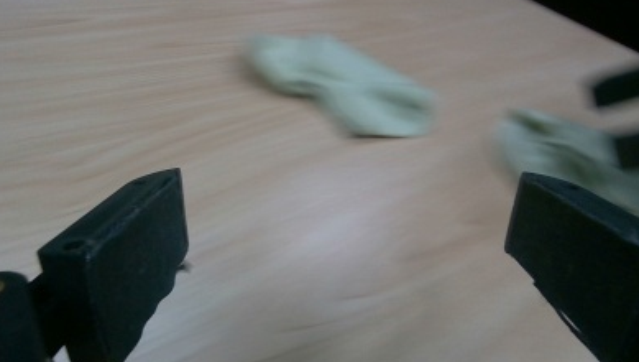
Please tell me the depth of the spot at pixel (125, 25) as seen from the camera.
11 inches.
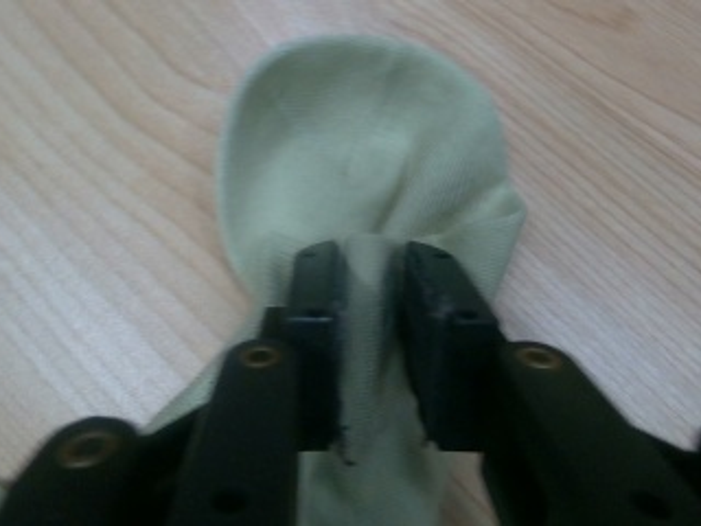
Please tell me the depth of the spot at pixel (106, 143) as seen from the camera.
5 inches.
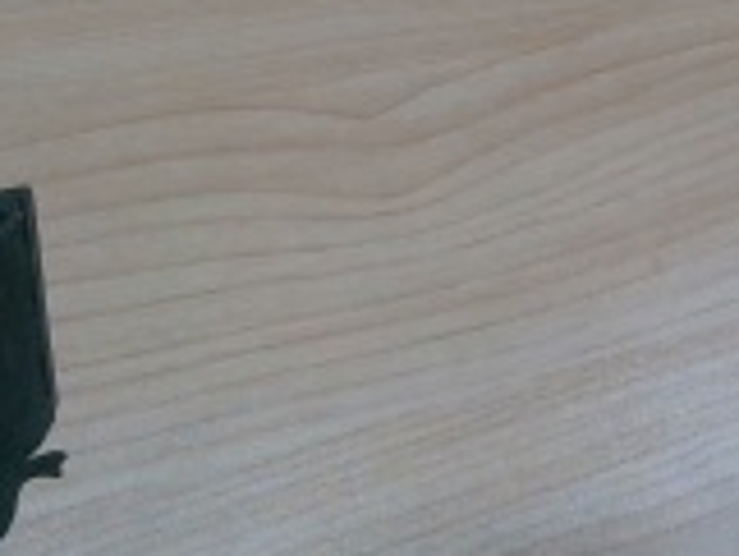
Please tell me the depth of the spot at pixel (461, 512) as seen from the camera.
6 inches.
